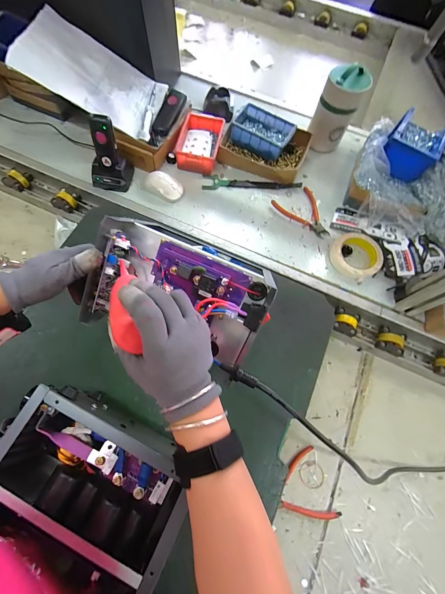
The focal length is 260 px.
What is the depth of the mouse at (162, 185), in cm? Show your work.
Edge pixels: (146, 175), (182, 197)
Real size parallel to the image plane ≈ 9.9 cm
Apparent size = √((182 − 146)² + (197 − 175)²) = 42 px
Distance = focal length × real size / apparent size = 260 × 9.9 / 42 = 61.3 cm
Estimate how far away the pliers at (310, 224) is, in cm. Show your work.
Edge pixels: (303, 187), (323, 235)
Real size parallel to the image plane ≈ 12.5 cm
Apparent size = √((323 − 303)² + (235 − 187)²) = 52 px
Distance = focal length × real size / apparent size = 260 × 12.5 / 52 = 62.5 cm
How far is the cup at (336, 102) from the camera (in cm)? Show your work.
Edge pixels: (358, 63), (310, 148)
Real size parallel to the image plane ≈ 24.2 cm
Apparent size = √((358 − 310)² + (148 − 63)²) = 98 px
Distance = focal length × real size / apparent size = 260 × 24.2 / 98 = 64.2 cm
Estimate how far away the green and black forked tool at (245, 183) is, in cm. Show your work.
Edge pixels: (202, 185), (302, 185)
Real size parallel to the image plane ≈ 25.1 cm
Apparent size = 302 − 202 = 100 px
Distance = focal length × real size / apparent size = 260 × 25.1 / 100 = 65.3 cm
